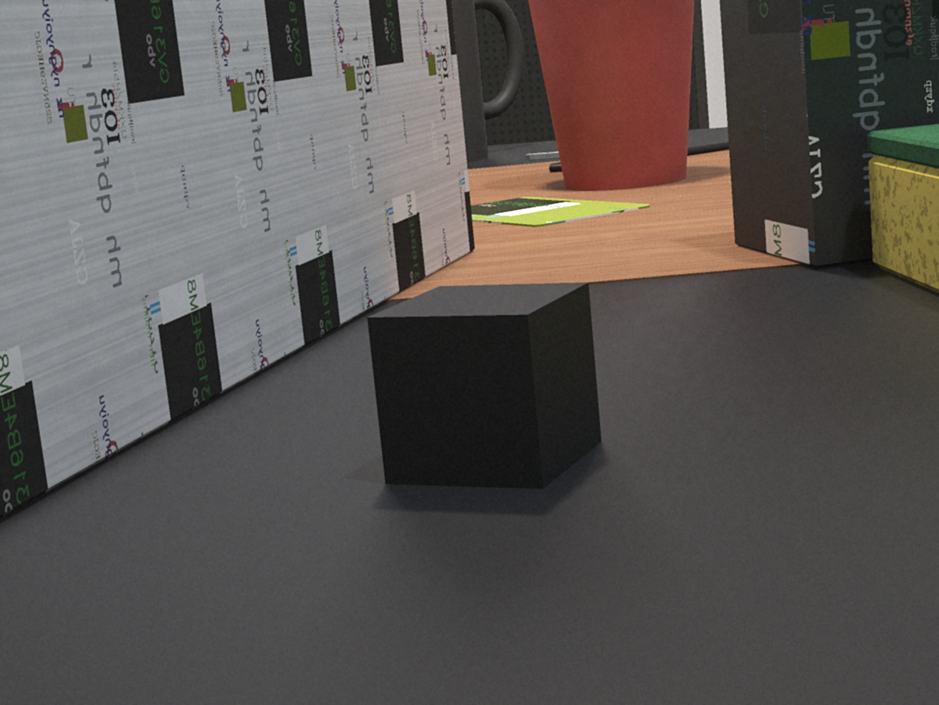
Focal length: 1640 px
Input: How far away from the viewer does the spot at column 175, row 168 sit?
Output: 34.0 centimetres
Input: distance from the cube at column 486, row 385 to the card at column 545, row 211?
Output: 37.4 centimetres
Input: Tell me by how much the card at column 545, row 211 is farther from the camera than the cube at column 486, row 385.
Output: 36.9 centimetres
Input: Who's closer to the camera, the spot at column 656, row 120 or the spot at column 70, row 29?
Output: the spot at column 70, row 29
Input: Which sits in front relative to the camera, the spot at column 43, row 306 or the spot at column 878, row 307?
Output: the spot at column 43, row 306
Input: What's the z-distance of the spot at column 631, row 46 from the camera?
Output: 67.3 centimetres
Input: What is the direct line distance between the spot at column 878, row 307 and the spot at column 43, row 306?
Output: 19.8 centimetres
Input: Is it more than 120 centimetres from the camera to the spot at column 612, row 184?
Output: nope
